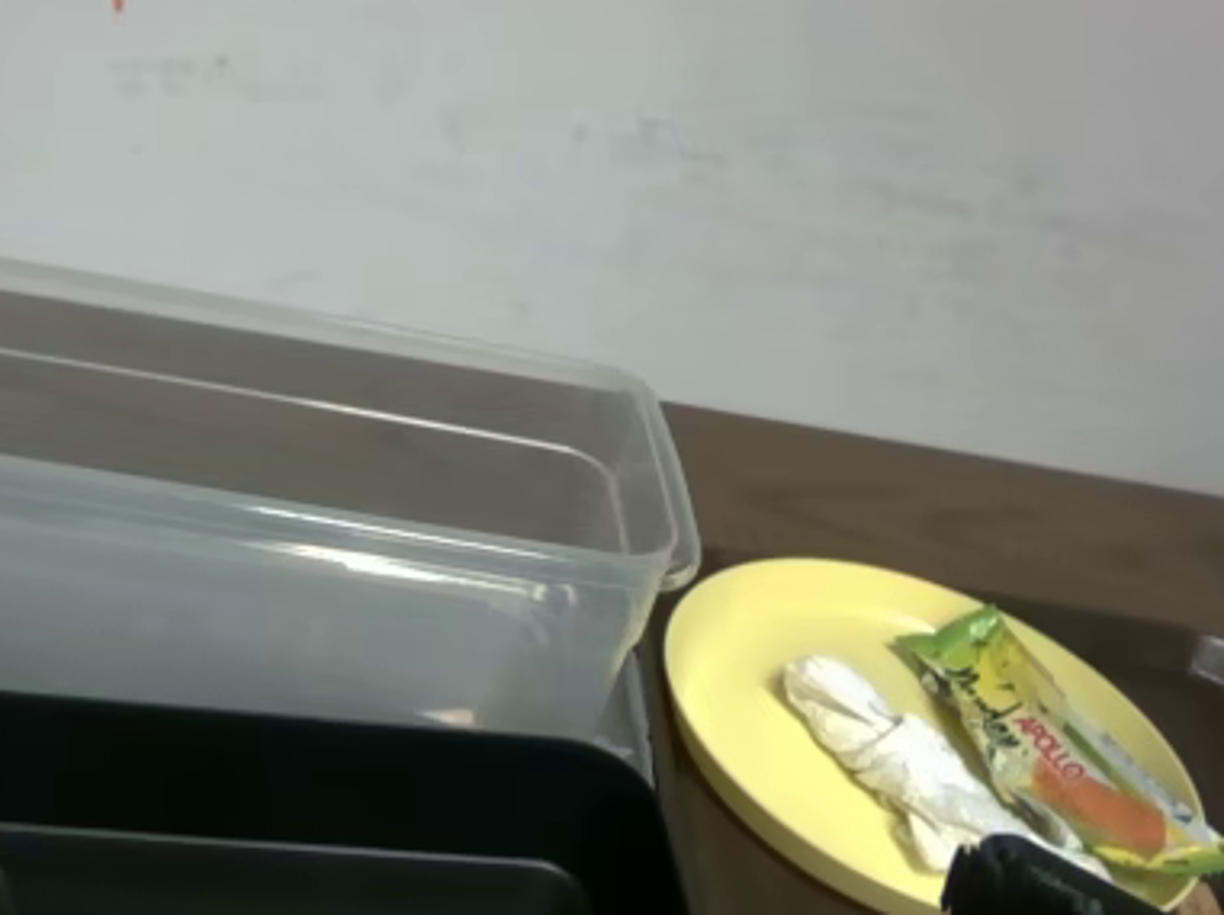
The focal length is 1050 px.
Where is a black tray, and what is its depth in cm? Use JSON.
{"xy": [354, 913], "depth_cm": 28.2}
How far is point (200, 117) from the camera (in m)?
0.541
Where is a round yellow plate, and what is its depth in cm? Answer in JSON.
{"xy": [782, 608], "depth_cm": 42.3}
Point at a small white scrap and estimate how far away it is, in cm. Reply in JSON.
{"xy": [891, 746], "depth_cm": 34.0}
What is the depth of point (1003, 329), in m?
0.589
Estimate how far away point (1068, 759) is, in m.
0.358
